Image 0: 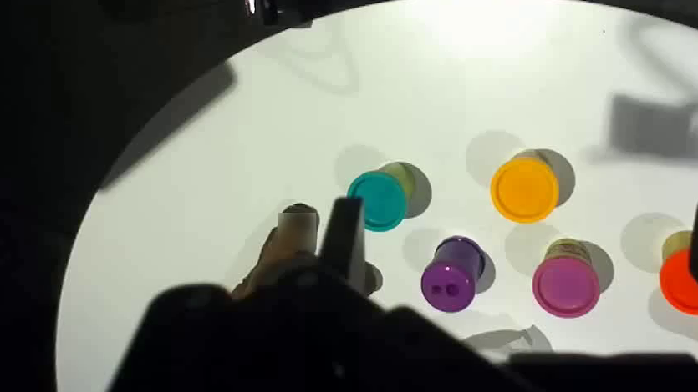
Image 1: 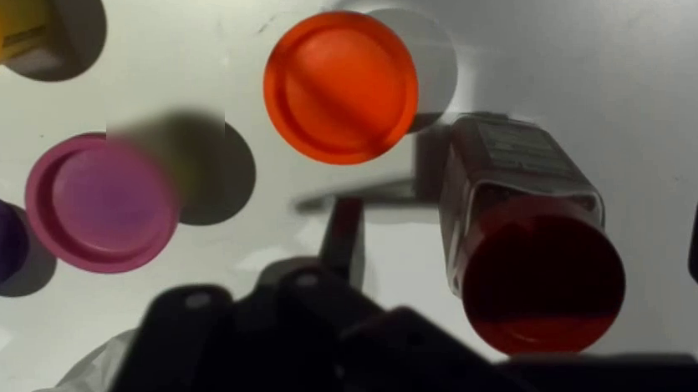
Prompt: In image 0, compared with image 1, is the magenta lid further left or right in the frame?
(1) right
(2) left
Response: (1)

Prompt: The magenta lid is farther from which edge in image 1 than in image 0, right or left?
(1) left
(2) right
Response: (2)

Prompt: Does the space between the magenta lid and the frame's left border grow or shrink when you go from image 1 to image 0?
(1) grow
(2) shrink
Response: (1)

